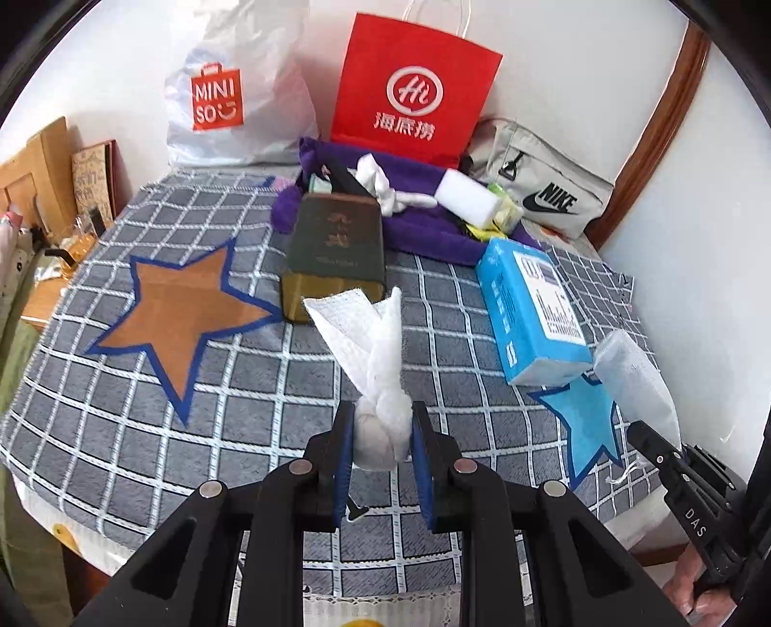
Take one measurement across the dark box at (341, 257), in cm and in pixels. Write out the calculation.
True span ≈ 7.5 cm
Edge pixels: (286, 257), (384, 257)
Span in pixels = 384 − 286 = 98 px
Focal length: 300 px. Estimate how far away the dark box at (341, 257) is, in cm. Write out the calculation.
Distance = focal length × true span / span in pixels = 300 × 7.5 / 98 = 23.0 cm
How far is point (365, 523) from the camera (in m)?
0.172
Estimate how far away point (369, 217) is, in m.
0.255
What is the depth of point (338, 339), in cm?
13.6
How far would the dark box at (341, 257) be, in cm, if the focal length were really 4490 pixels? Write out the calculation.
Distance = focal length × true span / span in pixels = 4490 × 7.5 / 98 = 343.6 cm
